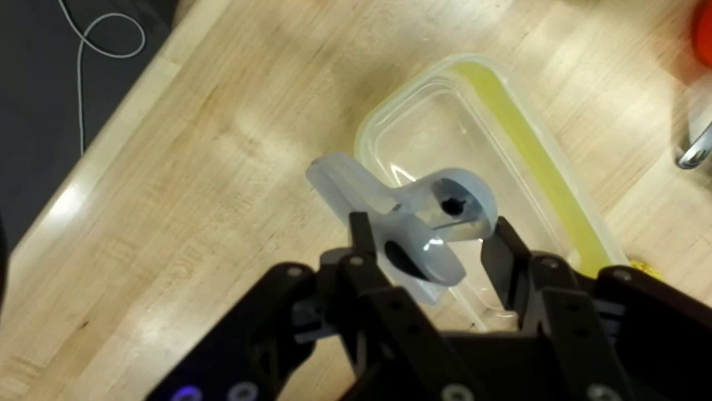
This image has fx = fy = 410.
[request] State how much farther from the camera the point at [29, 213] is than the point at [500, 89].
[A] 38.7in
[B] 57.6in
[reply] [A] 38.7in
[request] Checking: how far is the counter @ [233, 184] from my camera right now?
[A] 6.5in
[B] 12.6in
[C] 3.4in
[reply] [B] 12.6in
[request] Which is farther out, the point at [75, 193] or the point at [538, 328]?
[A] the point at [75, 193]
[B] the point at [538, 328]
[reply] [A] the point at [75, 193]
[request] Camera-wise, the yellow-sided tub @ [525, 151] or the point at [314, 298], which is closer?
[A] the point at [314, 298]
[B] the yellow-sided tub @ [525, 151]
[reply] [A] the point at [314, 298]
[request] Is the point at [330, 94] or the point at [519, 285] the nearer one?
[A] the point at [330, 94]
[B] the point at [519, 285]
[reply] [B] the point at [519, 285]
